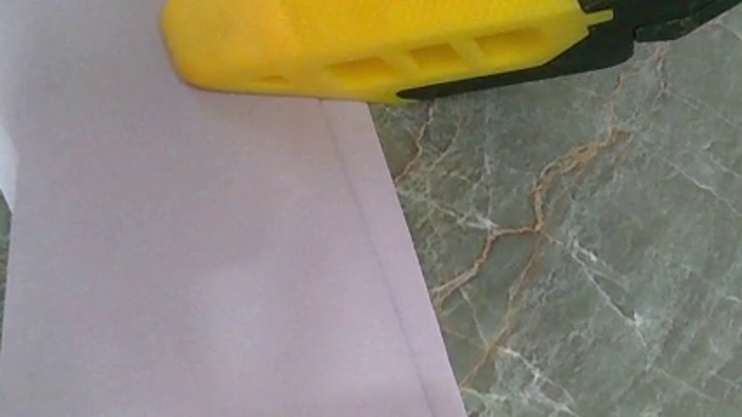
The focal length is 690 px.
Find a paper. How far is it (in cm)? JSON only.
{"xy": [226, 374], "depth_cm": 9.4}
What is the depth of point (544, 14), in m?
0.086
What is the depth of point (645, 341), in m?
0.116
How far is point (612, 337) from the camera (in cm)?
11.5
